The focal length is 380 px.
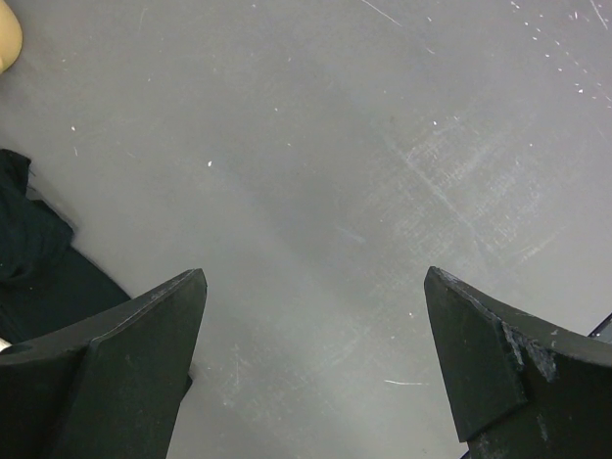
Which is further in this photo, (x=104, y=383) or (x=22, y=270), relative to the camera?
(x=22, y=270)

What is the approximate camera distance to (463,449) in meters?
0.276

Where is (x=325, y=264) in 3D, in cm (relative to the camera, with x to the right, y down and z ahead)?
(1.4, 2.6, 28.0)

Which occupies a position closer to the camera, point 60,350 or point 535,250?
point 60,350

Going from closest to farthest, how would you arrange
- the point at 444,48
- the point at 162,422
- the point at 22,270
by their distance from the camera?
the point at 162,422 → the point at 22,270 → the point at 444,48

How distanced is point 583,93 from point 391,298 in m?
0.208

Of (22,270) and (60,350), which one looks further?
(22,270)

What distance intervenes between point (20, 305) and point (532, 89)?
40.4 centimetres

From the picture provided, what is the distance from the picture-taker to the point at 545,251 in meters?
0.277

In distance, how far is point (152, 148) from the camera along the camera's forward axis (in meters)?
0.284

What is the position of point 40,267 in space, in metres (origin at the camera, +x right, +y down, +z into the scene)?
(-0.185, 0.027, 0.266)

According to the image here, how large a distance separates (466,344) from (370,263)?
0.173 meters

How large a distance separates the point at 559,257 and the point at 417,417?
157mm

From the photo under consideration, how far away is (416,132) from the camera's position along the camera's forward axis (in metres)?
0.280

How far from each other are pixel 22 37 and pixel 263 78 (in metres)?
0.184

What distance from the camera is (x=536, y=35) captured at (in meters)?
0.280

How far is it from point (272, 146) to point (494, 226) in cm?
17.3

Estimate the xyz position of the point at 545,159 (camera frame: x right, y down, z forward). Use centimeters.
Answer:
(17.7, -5.2, 27.8)

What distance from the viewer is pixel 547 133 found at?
0.278m

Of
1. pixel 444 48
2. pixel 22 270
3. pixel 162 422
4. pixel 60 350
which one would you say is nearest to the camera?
pixel 60 350

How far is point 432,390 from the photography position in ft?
0.909

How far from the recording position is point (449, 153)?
28.0 cm

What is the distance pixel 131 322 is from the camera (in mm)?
92
